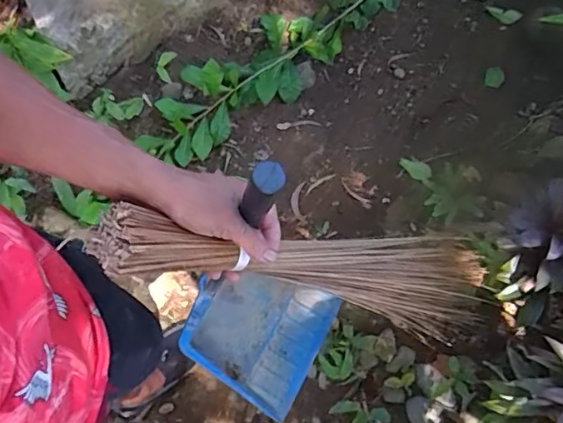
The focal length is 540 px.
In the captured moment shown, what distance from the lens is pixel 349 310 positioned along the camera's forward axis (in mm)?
1274

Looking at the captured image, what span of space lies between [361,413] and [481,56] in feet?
3.560

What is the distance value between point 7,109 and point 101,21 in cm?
114.1

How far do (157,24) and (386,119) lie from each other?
2.261 ft

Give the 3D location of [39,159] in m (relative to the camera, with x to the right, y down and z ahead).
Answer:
(-0.203, -0.044, 0.455)

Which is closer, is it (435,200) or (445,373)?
(445,373)

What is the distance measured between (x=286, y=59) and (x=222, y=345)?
891mm

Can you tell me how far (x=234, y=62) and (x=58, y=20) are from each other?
47.7cm

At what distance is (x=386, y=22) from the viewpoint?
1.631 m

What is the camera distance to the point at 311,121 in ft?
5.003

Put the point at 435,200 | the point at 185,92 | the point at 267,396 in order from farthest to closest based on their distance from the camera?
the point at 185,92, the point at 435,200, the point at 267,396

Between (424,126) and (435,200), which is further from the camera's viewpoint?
(424,126)

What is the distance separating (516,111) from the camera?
1550 millimetres

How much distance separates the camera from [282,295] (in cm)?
102.1

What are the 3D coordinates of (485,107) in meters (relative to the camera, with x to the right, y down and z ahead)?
(0.590, -0.301, 1.575)

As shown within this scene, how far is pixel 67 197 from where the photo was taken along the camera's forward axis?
1405 millimetres

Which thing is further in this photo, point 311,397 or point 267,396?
point 311,397

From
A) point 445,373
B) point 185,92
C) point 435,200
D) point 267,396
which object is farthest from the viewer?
point 185,92

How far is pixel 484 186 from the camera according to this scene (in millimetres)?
1426

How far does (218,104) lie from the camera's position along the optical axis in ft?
4.945

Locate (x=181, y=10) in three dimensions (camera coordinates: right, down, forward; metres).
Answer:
(-0.275, -0.556, 1.500)

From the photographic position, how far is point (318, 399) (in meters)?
1.248

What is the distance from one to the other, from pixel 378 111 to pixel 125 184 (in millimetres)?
1173
